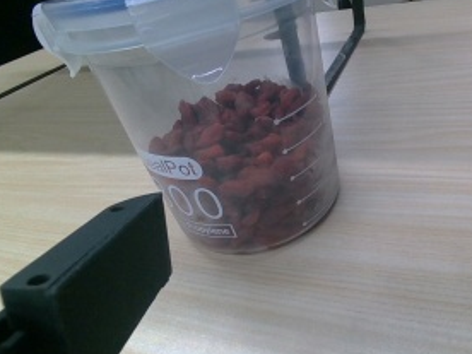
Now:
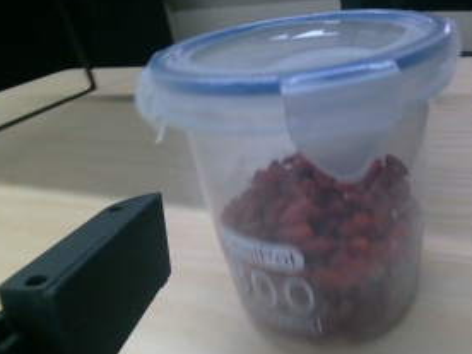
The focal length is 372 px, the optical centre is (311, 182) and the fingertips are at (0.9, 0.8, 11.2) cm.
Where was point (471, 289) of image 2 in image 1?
[386, 200]
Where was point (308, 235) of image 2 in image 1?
[219, 153]
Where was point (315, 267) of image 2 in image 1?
[223, 179]
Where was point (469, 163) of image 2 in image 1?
[411, 98]
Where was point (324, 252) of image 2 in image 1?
[231, 166]
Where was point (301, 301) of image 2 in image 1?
[212, 210]
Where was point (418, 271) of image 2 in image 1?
[337, 187]
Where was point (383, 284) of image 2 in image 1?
[284, 192]
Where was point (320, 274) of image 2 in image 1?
[225, 184]
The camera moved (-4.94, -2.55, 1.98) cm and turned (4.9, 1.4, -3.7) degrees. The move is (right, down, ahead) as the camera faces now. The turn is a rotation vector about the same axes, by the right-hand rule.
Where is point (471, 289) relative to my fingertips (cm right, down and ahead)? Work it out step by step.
Same point in image 1: (386, 200)
Lens distortion: small
Without the rotation = (386, 200) rotated by (-4.9, -1.4, 3.7) degrees = (375, 236)
Disparity in x = 375 - 471 = -96 px
Pixels from centre = 375 - 311 = 64 px
Depth = (focal length * move right - pixels from centre * move ahead) / disparity = (372 * (-4.94) - 64 * 1.98) / (-96) = (-1837.68 - 126.72) / (-96) = -1964.4 / (-96) = 20.5 cm
Right of the camera = (x - centre x) * depth / focal length = (471 - 311) * 20.5 / 372 = 8.8 cm
Down from the camera = (y - centre y) * depth / focal length = (289 - 182) * 20.5 / 372 = 5.9 cm
From the fingertips = (right, down, depth) - fingertips = (8.8, 5.9, 20.5) - (0.9, 0.8, 11.2) = (7.9, 5.1, 9.3) cm
Between the fingers? no
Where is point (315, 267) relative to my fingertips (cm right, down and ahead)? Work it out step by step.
Same point in image 1: (223, 179)
Lens distortion: small
Without the rotation = (223, 179) rotated by (-4.9, -1.4, 3.7) degrees = (212, 205)
Disparity in x = 212 - 315 = -103 px
Pixels from centre = 212 - 311 = -99 px
Depth = (focal length * move right - pixels from centre * move ahead) / disparity = (372 * (-4.94) - (-99) * 1.98) / (-103) = (-1837.68 - (-196.02)) / (-103) = -1641.66 / (-103) = 15.9 cm
Right of the camera = (x - centre x) * depth / focal length = (315 - 311) * 15.9 / 372 = 0.2 cm
Down from the camera = (y - centre y) * depth / focal length = (267 - 182) * 15.9 / 372 = 3.6 cm
From the fingertips = (right, down, depth) - fingertips = (0.2, 3.6, 15.9) - (0.9, 0.8, 11.2) = (-0.7, 2.8, 4.7) cm
Between the fingers? no
